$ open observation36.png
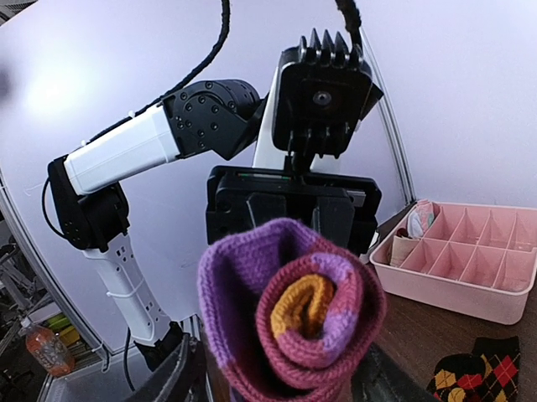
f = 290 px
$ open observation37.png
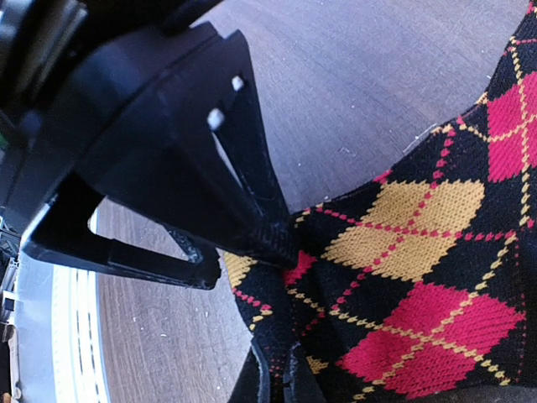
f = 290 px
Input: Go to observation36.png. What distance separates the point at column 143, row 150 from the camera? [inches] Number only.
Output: 10.0
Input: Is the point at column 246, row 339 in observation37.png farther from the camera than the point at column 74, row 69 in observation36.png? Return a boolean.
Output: False
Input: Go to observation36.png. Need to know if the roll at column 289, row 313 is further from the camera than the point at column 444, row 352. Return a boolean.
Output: False
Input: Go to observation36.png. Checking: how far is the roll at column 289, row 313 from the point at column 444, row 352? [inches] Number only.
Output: 17.0
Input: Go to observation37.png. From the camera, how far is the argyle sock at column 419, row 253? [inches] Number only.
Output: 3.1
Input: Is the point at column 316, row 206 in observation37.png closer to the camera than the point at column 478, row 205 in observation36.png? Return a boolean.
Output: True
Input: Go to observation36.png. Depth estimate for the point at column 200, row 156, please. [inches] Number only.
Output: 24.8
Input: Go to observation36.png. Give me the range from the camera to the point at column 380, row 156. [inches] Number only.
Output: 31.3
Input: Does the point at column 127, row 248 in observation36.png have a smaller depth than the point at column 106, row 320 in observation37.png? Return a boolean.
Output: False
